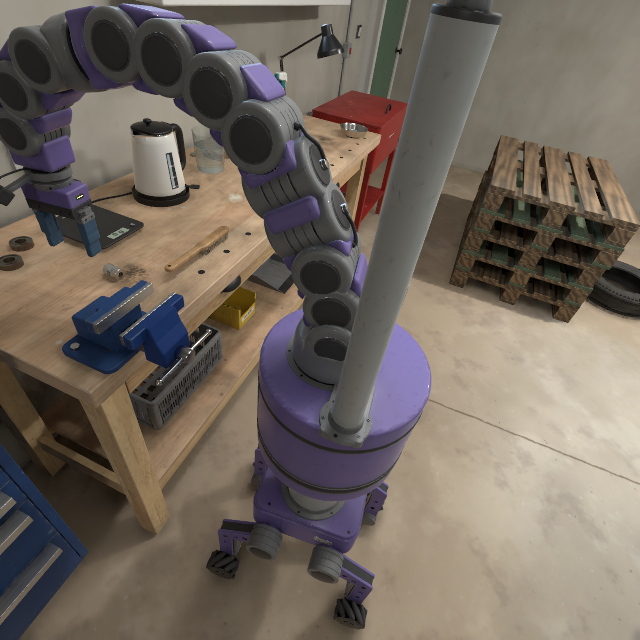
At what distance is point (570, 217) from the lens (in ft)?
7.853

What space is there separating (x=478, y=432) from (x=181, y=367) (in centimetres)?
137.6

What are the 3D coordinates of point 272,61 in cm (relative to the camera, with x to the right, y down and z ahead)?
(-25.2, -137.0, 204.7)

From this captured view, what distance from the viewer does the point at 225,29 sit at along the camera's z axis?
5.360ft

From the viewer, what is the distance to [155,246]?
108.8cm

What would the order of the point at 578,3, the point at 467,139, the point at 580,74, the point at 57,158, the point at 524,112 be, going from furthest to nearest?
the point at 467,139 > the point at 524,112 > the point at 580,74 > the point at 578,3 > the point at 57,158

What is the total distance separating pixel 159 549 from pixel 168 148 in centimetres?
131.0

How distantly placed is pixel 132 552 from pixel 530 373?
80.99 inches

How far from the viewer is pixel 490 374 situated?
83.18 inches

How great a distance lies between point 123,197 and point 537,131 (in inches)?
172.19

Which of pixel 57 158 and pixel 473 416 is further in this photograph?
pixel 473 416

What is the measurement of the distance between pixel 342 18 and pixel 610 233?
222.3 cm

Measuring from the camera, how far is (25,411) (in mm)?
1222

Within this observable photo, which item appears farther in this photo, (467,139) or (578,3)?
(467,139)

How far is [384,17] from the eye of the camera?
3.141 meters

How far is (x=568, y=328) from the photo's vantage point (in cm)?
250.8

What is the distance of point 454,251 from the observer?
120.69 inches

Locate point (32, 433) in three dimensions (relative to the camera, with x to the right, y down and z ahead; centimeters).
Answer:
(-95.2, 37.6, 127.8)

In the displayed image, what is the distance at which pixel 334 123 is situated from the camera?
86.19 inches

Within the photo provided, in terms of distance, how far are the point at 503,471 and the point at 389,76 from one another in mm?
3844

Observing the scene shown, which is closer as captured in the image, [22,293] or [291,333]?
[291,333]

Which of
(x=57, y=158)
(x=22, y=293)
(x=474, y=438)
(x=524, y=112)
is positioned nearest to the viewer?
(x=57, y=158)

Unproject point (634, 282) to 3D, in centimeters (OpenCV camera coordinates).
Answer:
(241.1, -28.7, 296.0)
